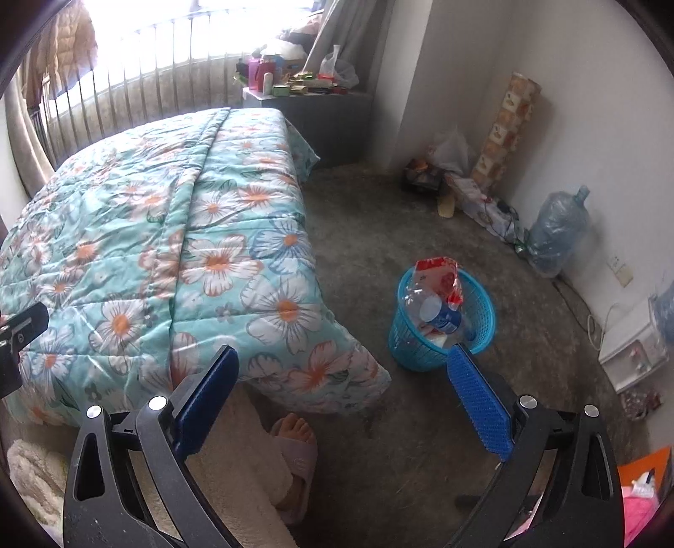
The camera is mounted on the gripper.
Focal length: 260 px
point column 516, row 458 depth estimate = 1.6 in
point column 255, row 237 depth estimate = 8.7 in
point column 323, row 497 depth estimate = 17.2 in
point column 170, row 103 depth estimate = 56.5 in
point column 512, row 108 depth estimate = 33.3 in
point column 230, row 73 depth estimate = 59.6 in
